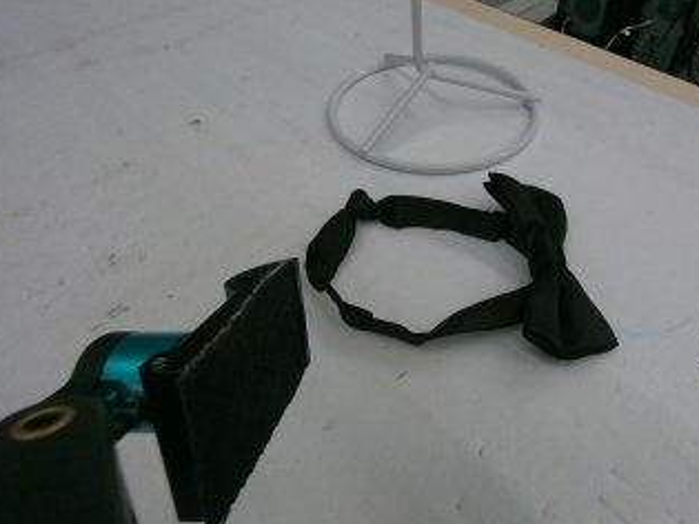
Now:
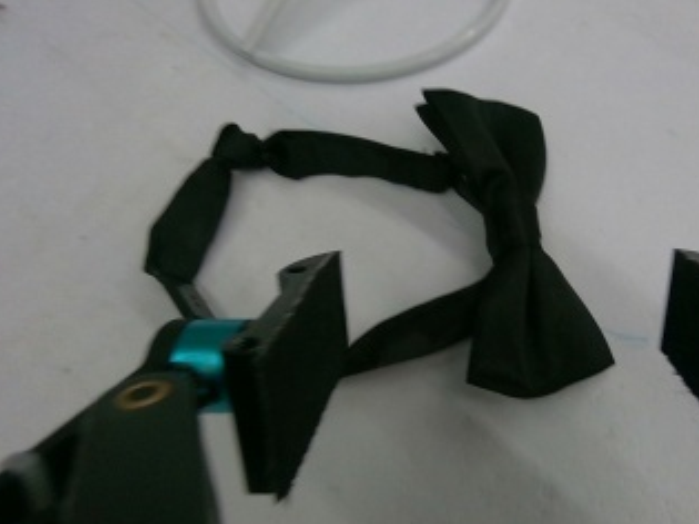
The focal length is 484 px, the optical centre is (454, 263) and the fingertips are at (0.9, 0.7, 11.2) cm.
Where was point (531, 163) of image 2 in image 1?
[558, 220]
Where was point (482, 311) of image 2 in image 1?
[530, 303]
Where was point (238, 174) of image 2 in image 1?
[359, 222]
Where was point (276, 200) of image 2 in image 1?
[382, 241]
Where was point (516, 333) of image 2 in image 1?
[552, 314]
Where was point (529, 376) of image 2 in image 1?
[561, 343]
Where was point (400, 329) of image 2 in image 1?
[474, 311]
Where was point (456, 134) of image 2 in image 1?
[510, 198]
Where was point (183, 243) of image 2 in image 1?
[327, 257]
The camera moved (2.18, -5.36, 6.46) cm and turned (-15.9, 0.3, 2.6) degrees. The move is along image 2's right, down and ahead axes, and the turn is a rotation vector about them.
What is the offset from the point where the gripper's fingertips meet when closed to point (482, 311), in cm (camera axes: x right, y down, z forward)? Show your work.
In image 1: (530, 303)
Lens distortion: small
Without the rotation = (530, 303) rotated by (15.9, -0.3, -2.6) degrees = (527, 164)
Disparity in y = 164 - 311 = -147 px
Pixels from centre = 164 - 263 = -99 px
Depth = (focal length * move down - pixels from centre * move ahead) / disparity = (484 * (-5.36) - (-99) * 6.46) / (-147) = (-2594.24 - (-639.54)) / (-147) = -1954.7 / (-147) = 13.3 cm
Right of the camera = (x - centre x) * depth / focal length = (482 - 454) * 13.3 / 484 = 0.8 cm
Down from the camera = (y - centre y) * depth / focal length = (311 - 263) * 13.3 / 484 = 1.3 cm
Offset = (right, down, depth) - fingertips = (0.8, 1.3, 13.3) - (0.9, 0.7, 11.2) = (-0.1, 0.6, 2.1) cm
Is that point where the fingertips would close? no
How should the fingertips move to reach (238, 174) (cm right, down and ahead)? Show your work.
In image 1: (359, 222)
Lens distortion: small
Without the rotation = (359, 222) rotated by (15.9, -0.3, -2.6) degrees = (345, 85)
Disparity in x = 345 - 238 = 107 px
Pixels from centre = 345 - 454 = -109 px
Depth = (focal length * move right - pixels from centre * move ahead) / disparity = (484 * 2.18 - (-109) * 6.46) / 107 = (1055.12 - (-704.14)) / 107 = 1759.26 / 107 = 16.4 cm
Right of the camera = (x - centre x) * depth / focal length = (238 - 454) * 16.4 / 484 = -7.3 cm
Down from the camera = (y - centre y) * depth / focal length = (174 - 263) * 16.4 / 484 = -3.0 cm
Offset = (right, down, depth) - fingertips = (-7.3, -3.0, 16.4) - (0.9, 0.7, 11.2) = (-8.2, -3.7, 5.2) cm
Is that point where the fingertips would close? no
